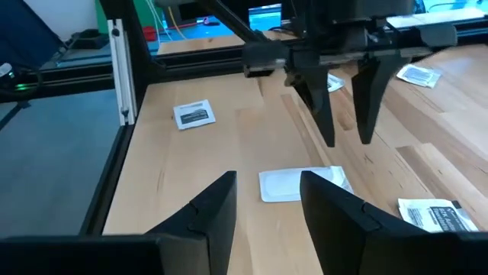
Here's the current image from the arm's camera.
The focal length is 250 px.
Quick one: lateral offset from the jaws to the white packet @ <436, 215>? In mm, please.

156 mm right

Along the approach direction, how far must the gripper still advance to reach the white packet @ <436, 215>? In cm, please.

8.4 cm

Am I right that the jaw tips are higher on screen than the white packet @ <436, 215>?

yes

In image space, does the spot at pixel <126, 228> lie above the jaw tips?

no

